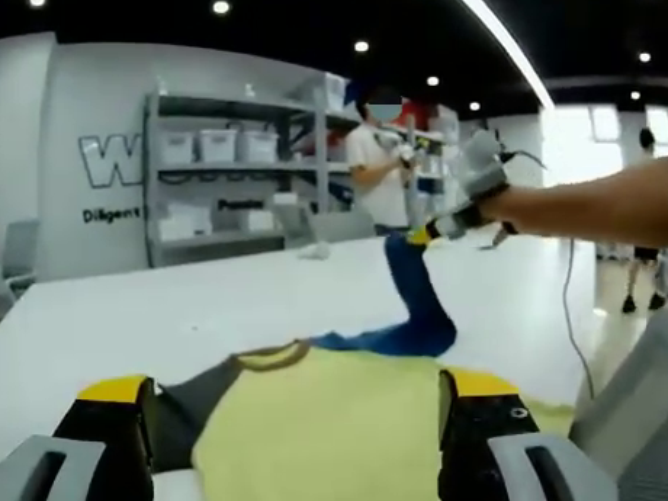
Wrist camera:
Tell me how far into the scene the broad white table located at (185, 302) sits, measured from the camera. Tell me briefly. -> The broad white table located at (185, 302) lies at roughly 0.67 m from the camera.
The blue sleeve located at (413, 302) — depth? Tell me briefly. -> The blue sleeve located at (413, 302) lies at roughly 0.48 m from the camera.
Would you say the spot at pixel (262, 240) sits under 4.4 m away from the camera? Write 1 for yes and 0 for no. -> 1
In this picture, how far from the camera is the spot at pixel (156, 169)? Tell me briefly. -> In camera coordinates, the spot at pixel (156, 169) has a depth of 1.79 m.
